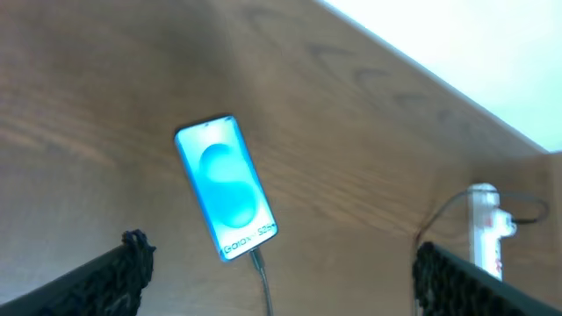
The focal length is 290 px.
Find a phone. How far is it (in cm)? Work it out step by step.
Pixel: (209, 140)
Opposite edges: (202, 121), (251, 249)
Apparent size = sqrt((251 - 202)^2 + (249 - 121)^2) = 137 px
True size ≈ 15.8 cm
Depth = focal length * true size / apparent size = 290 * 15.8 / 137 = 33.4 cm
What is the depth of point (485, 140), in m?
0.679
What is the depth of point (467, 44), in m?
0.515
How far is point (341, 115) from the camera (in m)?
0.450
